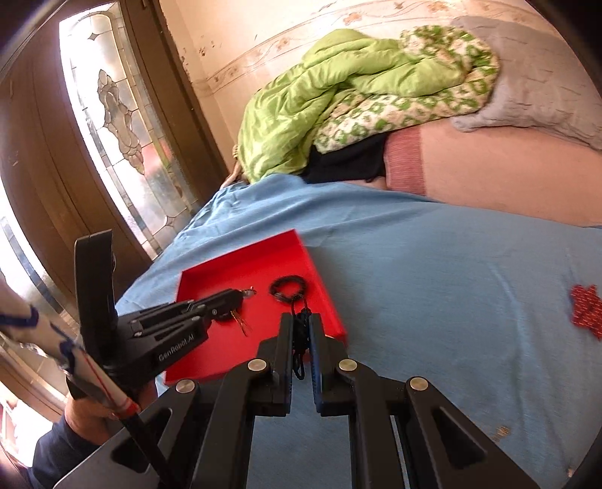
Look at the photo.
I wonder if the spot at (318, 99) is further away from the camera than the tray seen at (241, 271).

Yes.

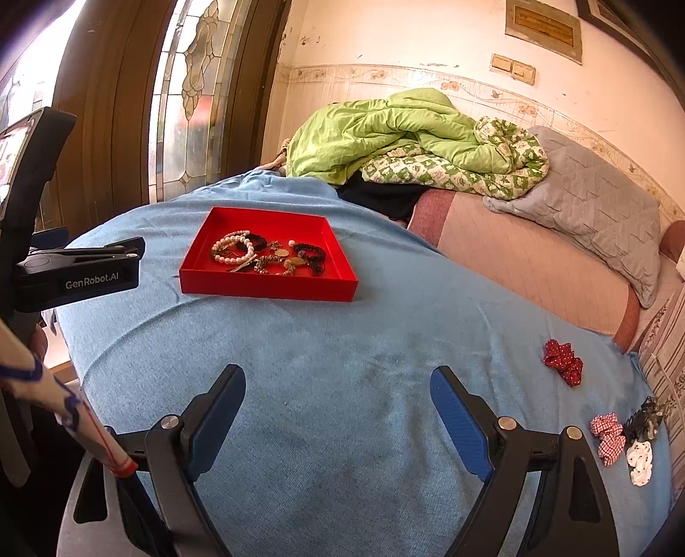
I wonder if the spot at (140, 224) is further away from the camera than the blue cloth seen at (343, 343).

Yes.

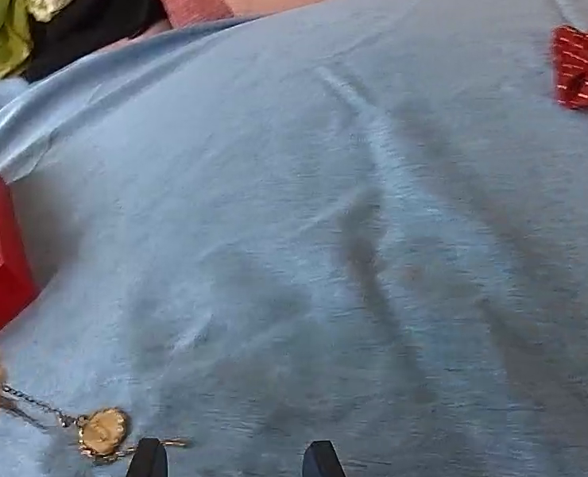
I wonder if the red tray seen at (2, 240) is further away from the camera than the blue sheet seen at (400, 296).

Yes.

